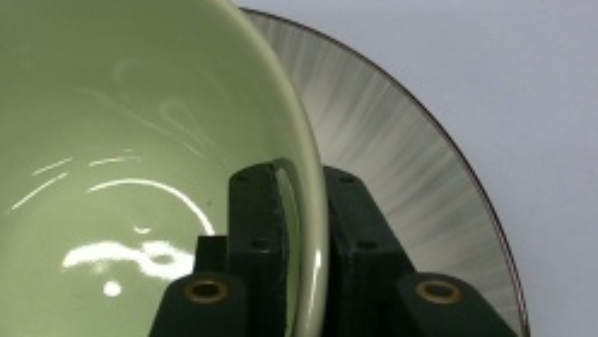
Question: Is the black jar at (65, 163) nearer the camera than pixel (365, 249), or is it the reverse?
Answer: I don't see a black jar.

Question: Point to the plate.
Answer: (411, 150)

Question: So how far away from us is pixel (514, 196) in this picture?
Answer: Close to 6.1 inches.

